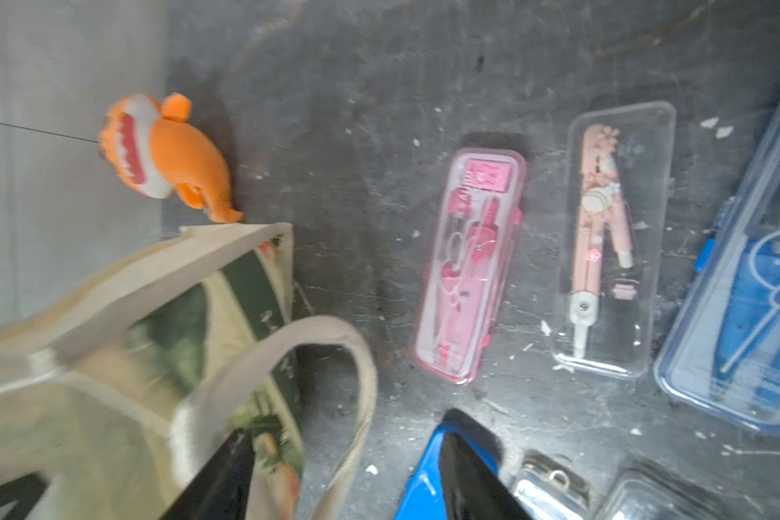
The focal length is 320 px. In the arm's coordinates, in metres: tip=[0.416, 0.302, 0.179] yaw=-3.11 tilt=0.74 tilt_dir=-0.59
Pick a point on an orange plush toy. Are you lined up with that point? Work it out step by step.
Orange plush toy: at (164, 151)
Spot straight below the gripper: (492, 332)
Error right in the image ≈ -0.349 m
Error up in the image ≈ 0.154 m
Image right, in the arm's axes = (cos(yaw), sin(yaw)) = (cos(-3.11), sin(-3.11)) = (-1.000, -0.032)
Image up, in the arm's axes = (-sin(yaw), cos(yaw)) = (0.032, -1.000)
Move = error right * image right + error up * image up = -0.349 * (-1.000, -0.032) + 0.154 * (0.032, -1.000) = (0.354, -0.143) m
New position = tip + move = (0.416, 0.302) + (0.354, -0.143) = (0.770, 0.159) m
Distance to move = sqrt(0.354^2 + (-0.143)^2) = 0.382 m
Lined up (within 0.02 m)? 0.382 >= 0.02, so no
